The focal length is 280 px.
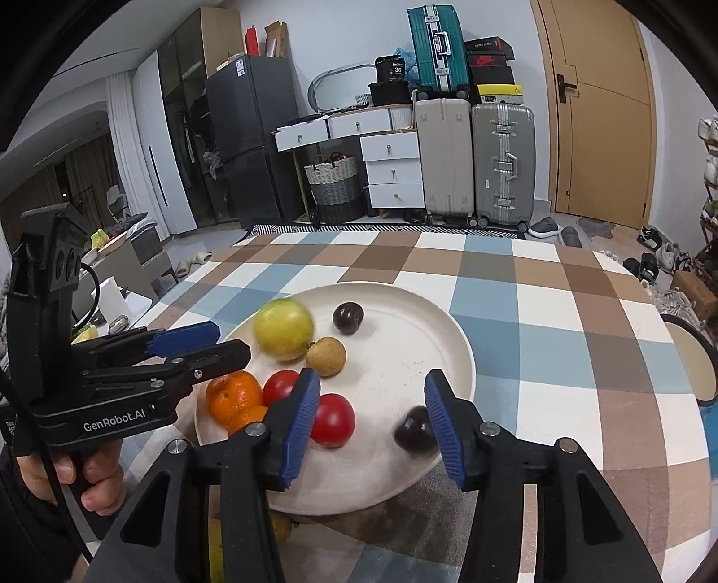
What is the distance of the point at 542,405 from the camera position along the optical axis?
156mm

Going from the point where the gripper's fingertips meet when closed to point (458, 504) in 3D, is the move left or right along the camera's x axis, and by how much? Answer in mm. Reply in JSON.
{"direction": "right", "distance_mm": 46}

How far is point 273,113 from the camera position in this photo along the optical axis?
1.569 m

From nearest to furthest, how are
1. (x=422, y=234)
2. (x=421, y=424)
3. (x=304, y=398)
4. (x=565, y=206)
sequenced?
1. (x=304, y=398)
2. (x=421, y=424)
3. (x=422, y=234)
4. (x=565, y=206)

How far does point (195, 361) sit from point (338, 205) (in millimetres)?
1863

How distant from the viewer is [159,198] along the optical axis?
236.4cm

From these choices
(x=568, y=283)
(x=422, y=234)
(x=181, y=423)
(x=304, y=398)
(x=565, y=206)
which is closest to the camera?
(x=304, y=398)

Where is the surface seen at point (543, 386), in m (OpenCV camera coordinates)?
(0.124, 0.055, 0.167)

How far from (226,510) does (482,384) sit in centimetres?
17.7

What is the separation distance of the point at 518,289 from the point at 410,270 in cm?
12.6

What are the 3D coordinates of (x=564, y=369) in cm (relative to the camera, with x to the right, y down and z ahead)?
(15.0, 4.6, 17.3)

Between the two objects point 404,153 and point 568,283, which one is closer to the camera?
point 568,283

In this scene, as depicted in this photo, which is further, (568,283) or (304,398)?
(568,283)

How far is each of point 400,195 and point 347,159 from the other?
444 mm

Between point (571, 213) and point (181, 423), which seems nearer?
point (181, 423)

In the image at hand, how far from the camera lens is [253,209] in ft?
6.561

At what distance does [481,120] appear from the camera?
1.237 metres

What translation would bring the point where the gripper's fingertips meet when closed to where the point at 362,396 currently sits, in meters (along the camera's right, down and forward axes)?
(-0.008, 0.024, 0.057)

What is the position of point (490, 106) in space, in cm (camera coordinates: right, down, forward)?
(68.1, -117.0, 115.2)

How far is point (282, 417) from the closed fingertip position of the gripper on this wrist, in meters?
0.056

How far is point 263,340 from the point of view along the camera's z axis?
20.3 centimetres

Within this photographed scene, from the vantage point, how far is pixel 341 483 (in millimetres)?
137

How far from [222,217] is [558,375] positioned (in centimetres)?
284.1

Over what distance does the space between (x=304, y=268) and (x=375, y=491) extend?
0.992 feet

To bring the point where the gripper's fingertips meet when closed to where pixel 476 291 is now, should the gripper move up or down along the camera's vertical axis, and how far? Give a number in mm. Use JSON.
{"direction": "up", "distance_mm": 56}

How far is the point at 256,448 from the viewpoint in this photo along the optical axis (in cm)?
6.7

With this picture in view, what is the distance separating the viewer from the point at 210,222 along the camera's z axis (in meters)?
2.399
